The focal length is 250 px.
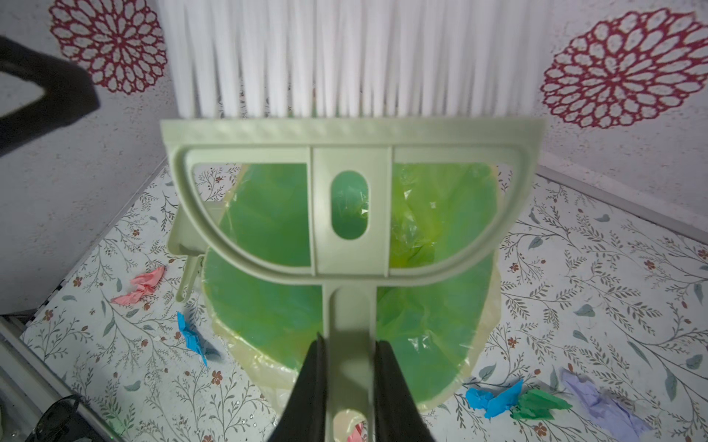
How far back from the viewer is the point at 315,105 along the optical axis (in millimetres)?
76

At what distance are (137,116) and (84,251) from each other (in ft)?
0.930

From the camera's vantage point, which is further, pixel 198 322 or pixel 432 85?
pixel 198 322

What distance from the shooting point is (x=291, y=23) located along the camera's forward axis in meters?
0.070

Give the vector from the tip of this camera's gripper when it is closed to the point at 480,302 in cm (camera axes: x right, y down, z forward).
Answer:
(9.1, 0.7, 7.9)

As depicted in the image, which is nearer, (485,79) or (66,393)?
(485,79)

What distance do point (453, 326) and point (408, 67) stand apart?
0.170m

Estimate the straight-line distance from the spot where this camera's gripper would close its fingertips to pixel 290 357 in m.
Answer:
0.097

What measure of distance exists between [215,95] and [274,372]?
16.2cm

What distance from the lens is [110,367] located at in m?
0.411

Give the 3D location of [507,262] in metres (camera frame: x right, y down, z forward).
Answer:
(0.273, 0.078, 0.432)

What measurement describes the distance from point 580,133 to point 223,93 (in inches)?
22.86

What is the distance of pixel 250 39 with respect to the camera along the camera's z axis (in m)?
0.070

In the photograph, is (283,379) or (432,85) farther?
(283,379)

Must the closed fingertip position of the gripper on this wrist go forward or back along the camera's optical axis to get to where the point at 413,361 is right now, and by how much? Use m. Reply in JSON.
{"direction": "forward", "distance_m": 0.090}

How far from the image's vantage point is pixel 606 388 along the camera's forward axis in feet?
1.194

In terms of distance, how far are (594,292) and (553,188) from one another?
0.180 m

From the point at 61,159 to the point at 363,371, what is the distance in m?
0.651

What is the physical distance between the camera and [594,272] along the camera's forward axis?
41.8cm

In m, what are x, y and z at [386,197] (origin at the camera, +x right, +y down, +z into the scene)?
(0.011, -0.006, 0.080)

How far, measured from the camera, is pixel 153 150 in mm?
579

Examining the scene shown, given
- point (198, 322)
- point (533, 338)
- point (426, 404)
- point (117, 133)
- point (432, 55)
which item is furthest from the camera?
point (117, 133)

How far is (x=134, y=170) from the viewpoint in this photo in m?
0.559

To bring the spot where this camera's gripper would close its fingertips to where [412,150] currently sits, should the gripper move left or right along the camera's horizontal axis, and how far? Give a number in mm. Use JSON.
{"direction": "right", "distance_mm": 20}

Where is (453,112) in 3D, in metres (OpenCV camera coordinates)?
(0.031, -0.029, 0.075)

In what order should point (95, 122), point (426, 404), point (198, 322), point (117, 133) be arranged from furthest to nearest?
point (117, 133) → point (95, 122) → point (198, 322) → point (426, 404)

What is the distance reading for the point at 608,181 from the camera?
0.477 m
